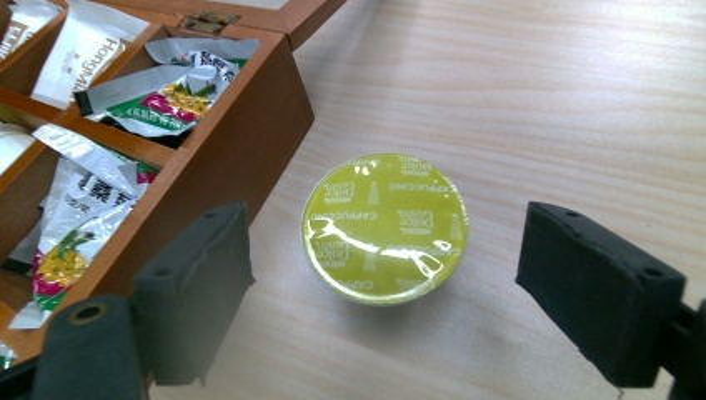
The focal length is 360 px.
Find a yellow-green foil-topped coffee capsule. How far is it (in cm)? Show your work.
Location: (383, 227)
Opposite edges: (329, 284), (441, 172)
Span in pixels = √((441 − 329)² + (284 − 172)²) = 158 px
Real span ≈ 5.2 cm
Depth = focal length × real span ÷ span in pixels = 360 × 5.2 ÷ 158 = 11.8 cm
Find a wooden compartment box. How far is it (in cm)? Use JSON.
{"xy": [252, 135], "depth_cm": 14.6}
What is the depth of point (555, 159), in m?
0.156
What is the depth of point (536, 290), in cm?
9.0
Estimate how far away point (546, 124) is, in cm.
16.5
